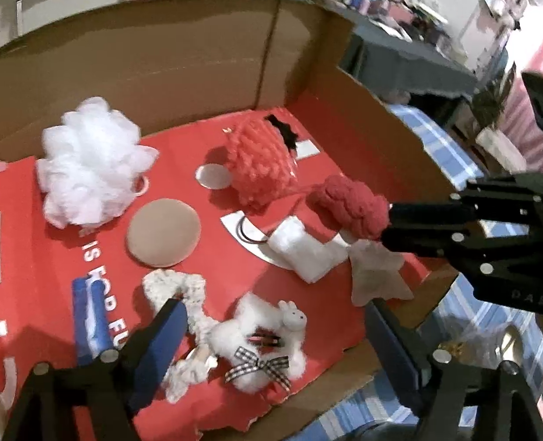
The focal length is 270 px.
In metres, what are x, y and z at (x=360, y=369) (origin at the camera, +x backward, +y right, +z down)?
(-0.135, 0.052, 0.087)

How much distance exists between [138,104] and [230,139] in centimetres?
9.7

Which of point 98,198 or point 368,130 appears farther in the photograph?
point 368,130

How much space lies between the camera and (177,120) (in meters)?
0.245

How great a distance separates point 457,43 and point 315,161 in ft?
4.720

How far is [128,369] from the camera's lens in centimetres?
6.6

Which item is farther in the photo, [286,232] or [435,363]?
[286,232]

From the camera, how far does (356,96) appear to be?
247 millimetres

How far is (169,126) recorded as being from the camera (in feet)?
0.802

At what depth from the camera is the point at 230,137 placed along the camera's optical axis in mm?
200

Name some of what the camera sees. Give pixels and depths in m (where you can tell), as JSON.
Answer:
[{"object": "red knitted pouch", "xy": [263, 163], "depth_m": 0.182}, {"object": "white braided cord", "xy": [178, 290]}, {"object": "white mesh puff", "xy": [90, 163]}, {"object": "cardboard box", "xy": [195, 41], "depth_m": 0.184}, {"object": "blue tube", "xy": [90, 321], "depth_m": 0.127}, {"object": "white folded cloth", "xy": [305, 249], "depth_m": 0.187}]

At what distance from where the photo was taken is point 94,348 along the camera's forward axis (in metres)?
0.119

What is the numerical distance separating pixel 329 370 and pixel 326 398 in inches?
1.09

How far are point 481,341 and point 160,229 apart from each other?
255 mm

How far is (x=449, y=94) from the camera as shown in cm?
105.5

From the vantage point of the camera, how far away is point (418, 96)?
1367 mm

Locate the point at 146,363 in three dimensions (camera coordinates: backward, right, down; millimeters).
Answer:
(-73, -42, 47)
